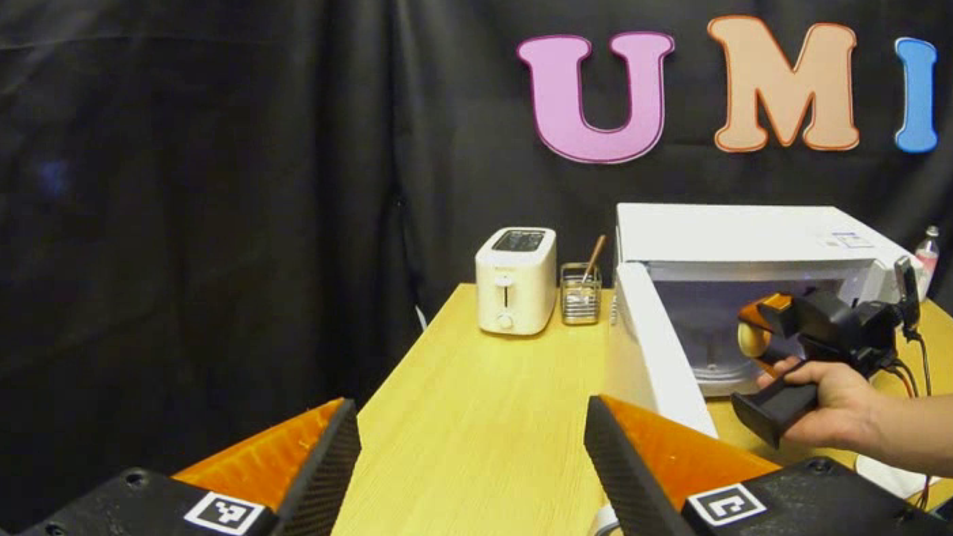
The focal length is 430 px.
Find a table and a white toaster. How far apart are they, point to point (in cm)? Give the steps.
Table: pixel (480, 449), depth ~ 44.3 cm
White toaster: pixel (515, 280), depth ~ 67.0 cm
Difference in the image plane ~ 20.4 cm
Depth difference = 67.0 - 44.3 = 22.7 cm
Total distance = sqrt(difference in the image plane**2 + depth difference**2) = sqrt(20.4**2 + 22.7**2) = 30.5 cm
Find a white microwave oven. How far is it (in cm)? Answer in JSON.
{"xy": [753, 238], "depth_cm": 46.2}
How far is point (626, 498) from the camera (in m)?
0.09
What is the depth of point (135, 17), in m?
0.39
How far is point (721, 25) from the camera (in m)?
0.67
